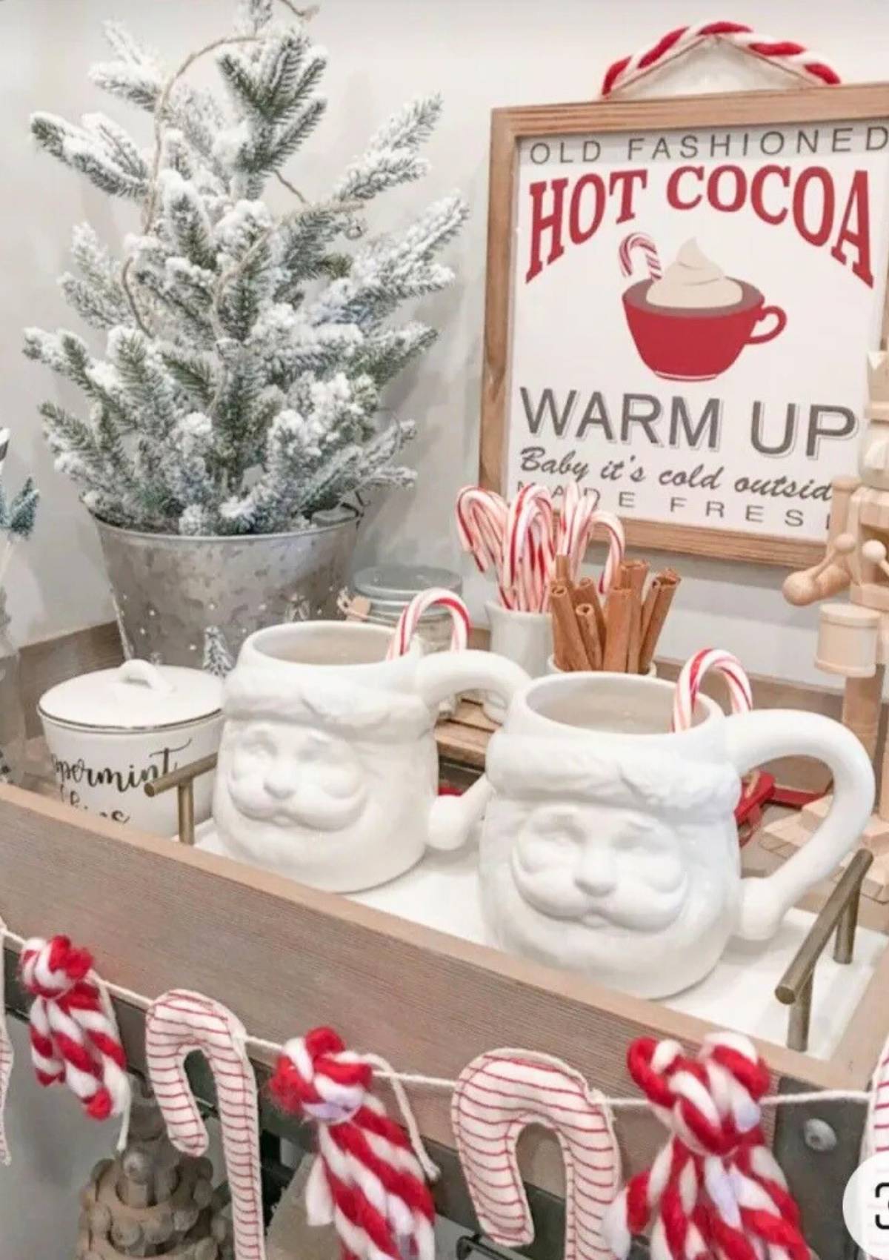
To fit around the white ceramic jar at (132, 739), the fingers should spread 86mm.
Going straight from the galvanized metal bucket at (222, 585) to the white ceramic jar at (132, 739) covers 141mm.
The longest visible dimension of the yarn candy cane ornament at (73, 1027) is 100mm.
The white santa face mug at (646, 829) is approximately 159mm in width.
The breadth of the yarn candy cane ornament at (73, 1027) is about 39mm.
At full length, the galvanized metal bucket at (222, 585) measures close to 133mm.
